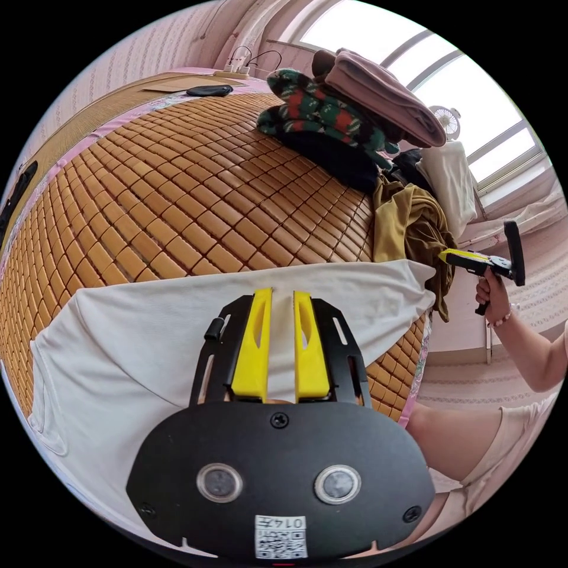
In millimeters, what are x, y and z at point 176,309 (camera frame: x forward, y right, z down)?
(152, -115, 20)

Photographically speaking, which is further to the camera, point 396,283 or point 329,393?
point 396,283

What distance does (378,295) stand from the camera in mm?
256

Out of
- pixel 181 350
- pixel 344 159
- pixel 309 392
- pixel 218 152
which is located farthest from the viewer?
pixel 344 159

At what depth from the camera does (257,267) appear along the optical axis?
201mm

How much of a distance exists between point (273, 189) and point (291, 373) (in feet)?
0.899

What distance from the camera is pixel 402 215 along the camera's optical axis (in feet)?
0.975

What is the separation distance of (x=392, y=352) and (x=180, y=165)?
1.582 feet

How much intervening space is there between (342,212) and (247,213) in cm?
19.2

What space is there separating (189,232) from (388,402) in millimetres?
412

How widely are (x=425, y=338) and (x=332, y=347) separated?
16.82 inches

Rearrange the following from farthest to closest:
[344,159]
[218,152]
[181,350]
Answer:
[344,159] > [218,152] > [181,350]

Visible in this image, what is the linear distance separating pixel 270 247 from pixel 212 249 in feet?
0.246

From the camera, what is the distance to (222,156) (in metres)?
0.224

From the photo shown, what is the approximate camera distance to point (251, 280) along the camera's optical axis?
0.191m

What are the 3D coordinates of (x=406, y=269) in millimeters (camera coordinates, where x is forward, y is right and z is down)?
(287, 247, -43)

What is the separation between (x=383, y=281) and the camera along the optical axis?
26.0 cm

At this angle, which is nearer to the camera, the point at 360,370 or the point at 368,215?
the point at 360,370

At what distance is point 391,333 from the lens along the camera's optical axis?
0.830 feet

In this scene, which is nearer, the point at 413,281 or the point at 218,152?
the point at 218,152

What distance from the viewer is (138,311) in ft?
0.437

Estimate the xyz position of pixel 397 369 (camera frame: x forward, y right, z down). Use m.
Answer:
(0.251, 0.210, 0.148)

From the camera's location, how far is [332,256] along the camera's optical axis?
0.816ft
